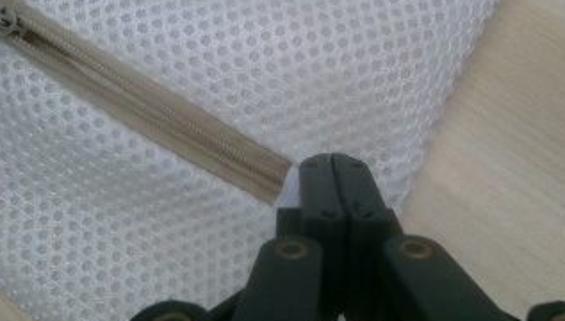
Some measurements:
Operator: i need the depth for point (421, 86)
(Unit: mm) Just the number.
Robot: 99
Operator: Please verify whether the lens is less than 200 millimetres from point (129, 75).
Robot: yes
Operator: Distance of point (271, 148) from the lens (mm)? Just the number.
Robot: 100
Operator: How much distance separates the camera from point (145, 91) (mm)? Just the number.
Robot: 104
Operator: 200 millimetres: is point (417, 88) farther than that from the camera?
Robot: no
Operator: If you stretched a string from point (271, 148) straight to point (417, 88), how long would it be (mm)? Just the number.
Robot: 41
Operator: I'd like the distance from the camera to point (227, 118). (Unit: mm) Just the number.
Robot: 102
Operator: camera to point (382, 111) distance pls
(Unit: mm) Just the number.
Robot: 98
